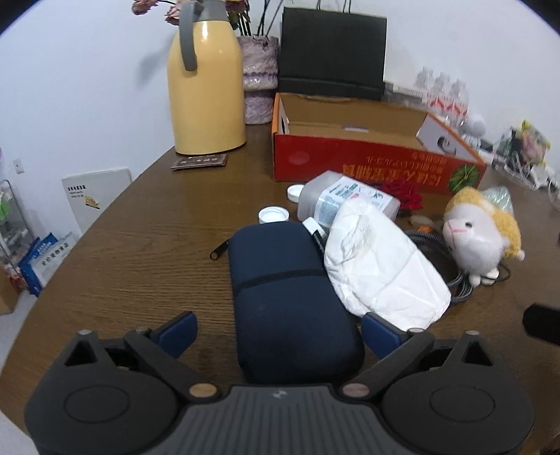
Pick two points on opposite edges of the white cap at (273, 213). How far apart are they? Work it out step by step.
True size: about 3.0 cm
Edges: (258, 215), (288, 212)
Size in pixels = sqrt((288 - 258)^2 + (215 - 212)^2) = 30 px
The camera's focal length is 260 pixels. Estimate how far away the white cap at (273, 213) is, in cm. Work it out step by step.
Distance = focal length * true size / size in pixels = 260 * 3.0 / 30 = 26.0 cm
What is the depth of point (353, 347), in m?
0.129
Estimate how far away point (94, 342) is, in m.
0.073
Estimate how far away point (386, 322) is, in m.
0.117
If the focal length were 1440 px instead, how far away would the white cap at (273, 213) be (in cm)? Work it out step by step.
Distance = focal length * true size / size in pixels = 1440 * 3.0 / 30 = 144.0 cm
